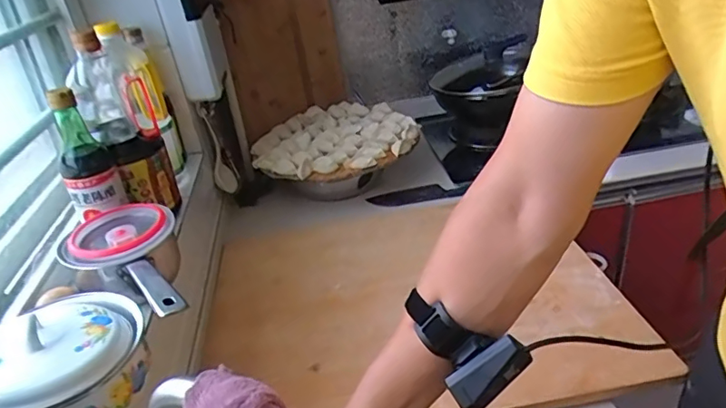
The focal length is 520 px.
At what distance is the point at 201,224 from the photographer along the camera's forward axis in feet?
3.746

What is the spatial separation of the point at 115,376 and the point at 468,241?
34.2 cm

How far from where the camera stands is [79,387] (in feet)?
1.464

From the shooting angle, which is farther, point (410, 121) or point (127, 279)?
point (410, 121)

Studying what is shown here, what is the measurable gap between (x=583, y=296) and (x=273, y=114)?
92.2 centimetres

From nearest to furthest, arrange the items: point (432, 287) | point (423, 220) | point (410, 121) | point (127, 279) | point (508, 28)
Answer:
point (432, 287)
point (127, 279)
point (423, 220)
point (410, 121)
point (508, 28)

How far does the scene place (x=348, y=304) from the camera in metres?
0.857

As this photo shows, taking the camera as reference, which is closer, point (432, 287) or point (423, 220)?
point (432, 287)

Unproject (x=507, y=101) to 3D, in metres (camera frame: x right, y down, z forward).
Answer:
(0.377, -0.268, 1.341)

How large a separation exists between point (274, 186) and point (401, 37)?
56.1 centimetres

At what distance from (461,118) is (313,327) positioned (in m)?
0.750

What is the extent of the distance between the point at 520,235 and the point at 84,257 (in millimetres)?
505

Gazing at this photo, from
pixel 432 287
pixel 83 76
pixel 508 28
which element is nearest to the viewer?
pixel 432 287

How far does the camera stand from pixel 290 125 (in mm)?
1285

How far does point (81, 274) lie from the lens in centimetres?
63.6

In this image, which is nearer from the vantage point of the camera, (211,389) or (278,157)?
(211,389)

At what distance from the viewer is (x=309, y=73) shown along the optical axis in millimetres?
1374

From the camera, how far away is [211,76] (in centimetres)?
99.9

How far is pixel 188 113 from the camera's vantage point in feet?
3.509

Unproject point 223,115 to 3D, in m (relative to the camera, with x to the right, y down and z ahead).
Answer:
(-0.312, -0.198, 1.154)

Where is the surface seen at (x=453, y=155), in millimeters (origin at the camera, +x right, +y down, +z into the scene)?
(250, -134, 1427)

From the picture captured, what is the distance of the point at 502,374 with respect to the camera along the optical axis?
41.8 cm

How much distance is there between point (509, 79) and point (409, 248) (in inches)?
24.46
